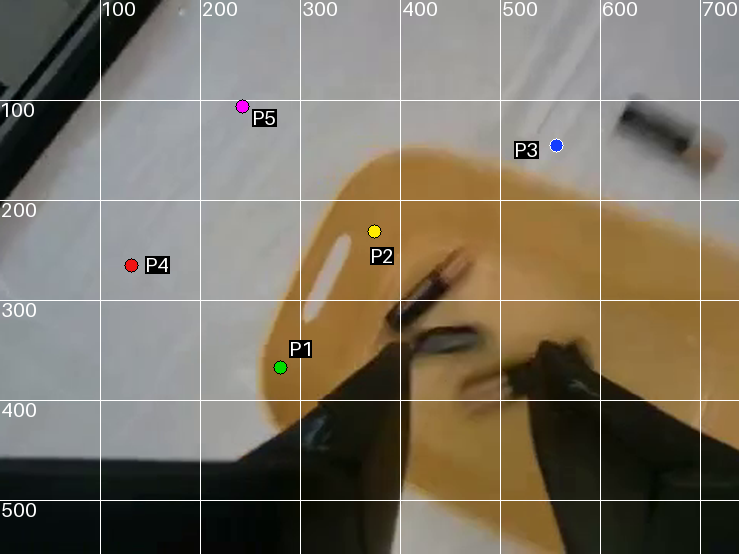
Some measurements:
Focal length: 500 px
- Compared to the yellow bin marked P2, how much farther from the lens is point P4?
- 3 inches behind.
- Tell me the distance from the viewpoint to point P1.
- Around 7 inches.
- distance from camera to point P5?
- About 10 inches.
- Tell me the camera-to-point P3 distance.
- About 8 inches.
